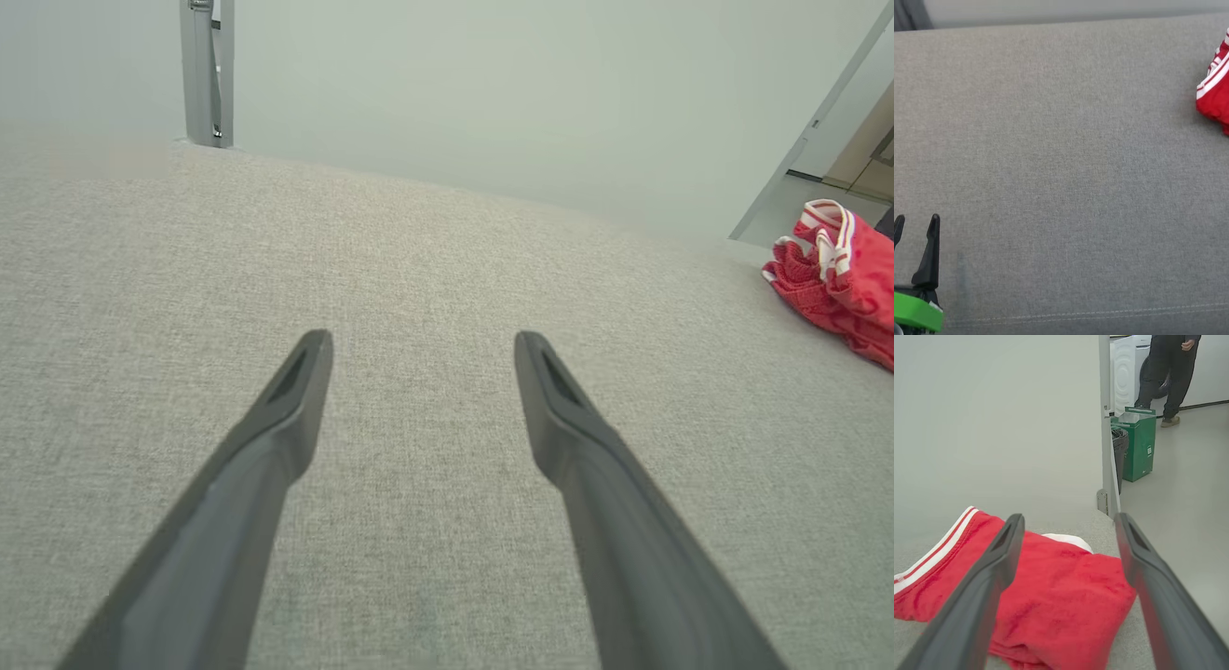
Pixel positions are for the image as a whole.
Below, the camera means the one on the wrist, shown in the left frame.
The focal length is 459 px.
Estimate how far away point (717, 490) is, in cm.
21.4
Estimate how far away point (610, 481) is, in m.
0.067
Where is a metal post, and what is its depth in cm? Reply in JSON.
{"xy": [206, 69], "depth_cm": 58.9}
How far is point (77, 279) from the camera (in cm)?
21.7
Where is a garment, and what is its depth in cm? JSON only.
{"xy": [891, 317], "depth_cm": 32.8}
